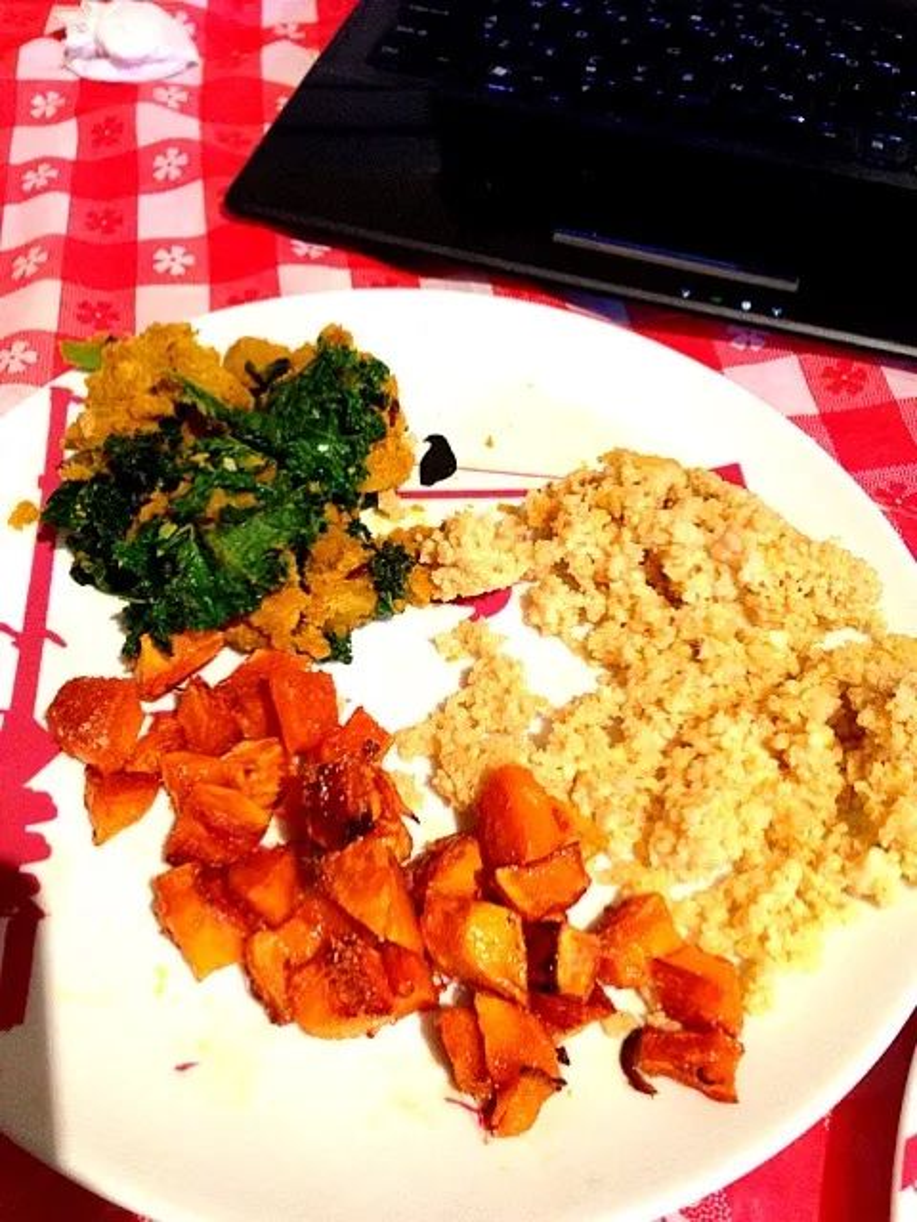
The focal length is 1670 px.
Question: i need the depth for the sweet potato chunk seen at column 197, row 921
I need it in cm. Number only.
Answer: 41.8

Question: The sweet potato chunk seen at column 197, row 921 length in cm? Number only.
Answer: 2.8

